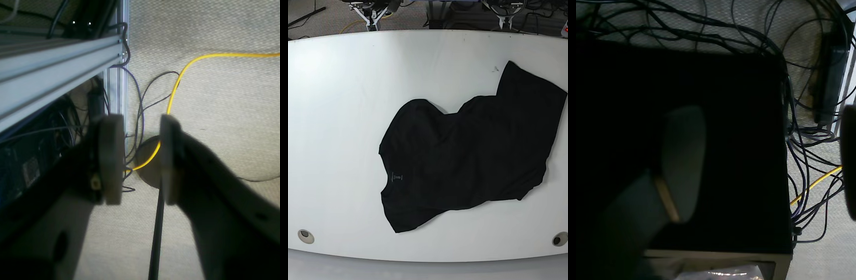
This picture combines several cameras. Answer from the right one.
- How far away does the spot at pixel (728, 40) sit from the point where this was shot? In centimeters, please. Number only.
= 60.6
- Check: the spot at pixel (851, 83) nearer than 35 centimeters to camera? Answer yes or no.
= No.
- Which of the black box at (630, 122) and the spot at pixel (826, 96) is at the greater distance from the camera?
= spot at pixel (826, 96)
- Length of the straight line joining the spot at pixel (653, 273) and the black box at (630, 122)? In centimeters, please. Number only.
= 21.6
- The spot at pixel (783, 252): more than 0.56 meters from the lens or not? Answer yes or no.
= No.
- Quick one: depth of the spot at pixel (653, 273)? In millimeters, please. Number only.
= 296
